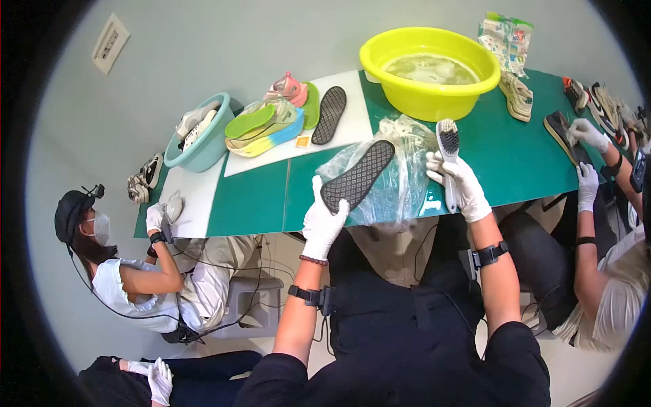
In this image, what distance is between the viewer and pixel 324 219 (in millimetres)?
442

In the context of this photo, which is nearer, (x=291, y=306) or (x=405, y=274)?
(x=291, y=306)

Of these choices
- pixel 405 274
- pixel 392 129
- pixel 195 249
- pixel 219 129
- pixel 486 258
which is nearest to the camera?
pixel 486 258

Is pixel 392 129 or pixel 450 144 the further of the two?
pixel 392 129

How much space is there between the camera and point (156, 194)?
31.89 inches

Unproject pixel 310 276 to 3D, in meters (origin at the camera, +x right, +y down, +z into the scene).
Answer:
(-0.065, 0.155, 0.407)

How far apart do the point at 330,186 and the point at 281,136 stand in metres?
0.233

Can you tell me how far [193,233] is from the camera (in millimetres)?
582

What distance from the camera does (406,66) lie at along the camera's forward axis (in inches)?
21.10

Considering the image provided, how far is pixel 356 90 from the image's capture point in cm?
61.7

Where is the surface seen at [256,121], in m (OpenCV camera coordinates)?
(-0.247, -0.228, 0.528)

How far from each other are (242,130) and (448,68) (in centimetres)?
67.7

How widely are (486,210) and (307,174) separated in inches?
18.97

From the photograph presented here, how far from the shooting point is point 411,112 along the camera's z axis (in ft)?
1.690

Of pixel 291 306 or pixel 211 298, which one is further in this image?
pixel 211 298

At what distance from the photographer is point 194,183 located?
692 mm

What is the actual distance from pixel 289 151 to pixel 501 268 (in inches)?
23.84

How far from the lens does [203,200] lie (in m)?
0.637

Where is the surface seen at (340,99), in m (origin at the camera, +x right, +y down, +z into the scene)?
(-0.006, -0.326, 0.612)

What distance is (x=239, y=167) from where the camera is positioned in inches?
24.82

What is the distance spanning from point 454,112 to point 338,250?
663 mm

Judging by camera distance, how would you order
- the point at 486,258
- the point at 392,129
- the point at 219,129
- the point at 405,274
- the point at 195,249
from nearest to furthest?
the point at 486,258 → the point at 392,129 → the point at 219,129 → the point at 195,249 → the point at 405,274

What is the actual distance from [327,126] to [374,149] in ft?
0.550
